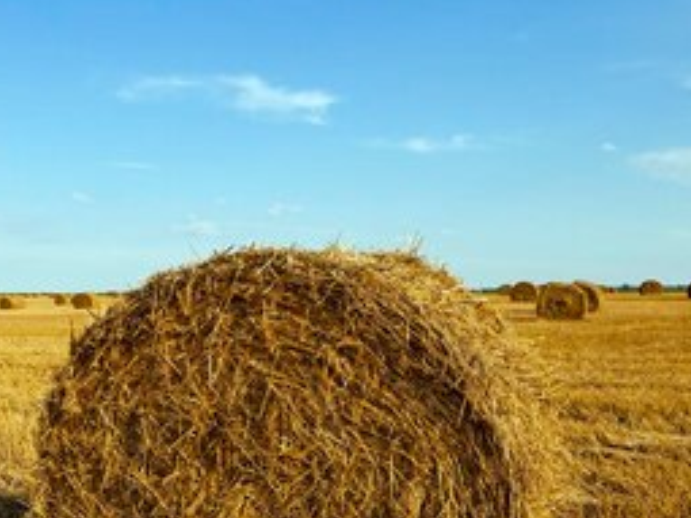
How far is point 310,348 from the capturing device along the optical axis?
4637 mm

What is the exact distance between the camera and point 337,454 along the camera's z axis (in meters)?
4.52

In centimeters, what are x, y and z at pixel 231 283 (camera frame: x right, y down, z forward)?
(-51, 11, 472)

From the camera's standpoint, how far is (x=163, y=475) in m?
4.60

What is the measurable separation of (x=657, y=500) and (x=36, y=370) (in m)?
11.9

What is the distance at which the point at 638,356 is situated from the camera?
19.4m

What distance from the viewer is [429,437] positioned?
4.54 m

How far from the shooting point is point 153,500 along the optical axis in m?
4.60

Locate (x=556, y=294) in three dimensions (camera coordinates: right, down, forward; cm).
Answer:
(639, 116, 3415)

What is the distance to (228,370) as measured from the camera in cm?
464

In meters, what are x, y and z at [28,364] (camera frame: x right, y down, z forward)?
(-5.63, 1.88, 18.05)

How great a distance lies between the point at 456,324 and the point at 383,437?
2.01 ft

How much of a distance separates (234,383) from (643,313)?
111 ft

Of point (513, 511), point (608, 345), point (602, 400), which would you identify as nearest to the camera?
point (513, 511)

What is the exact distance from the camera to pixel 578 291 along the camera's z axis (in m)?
34.3

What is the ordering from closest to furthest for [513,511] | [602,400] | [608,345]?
[513,511] < [602,400] < [608,345]

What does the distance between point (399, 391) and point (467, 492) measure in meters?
0.50

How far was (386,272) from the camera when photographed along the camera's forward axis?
4830 millimetres

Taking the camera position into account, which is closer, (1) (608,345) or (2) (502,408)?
(2) (502,408)

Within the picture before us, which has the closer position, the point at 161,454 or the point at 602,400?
the point at 161,454

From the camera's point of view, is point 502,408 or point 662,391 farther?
point 662,391

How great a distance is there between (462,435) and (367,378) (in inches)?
18.0

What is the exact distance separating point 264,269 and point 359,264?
0.42m
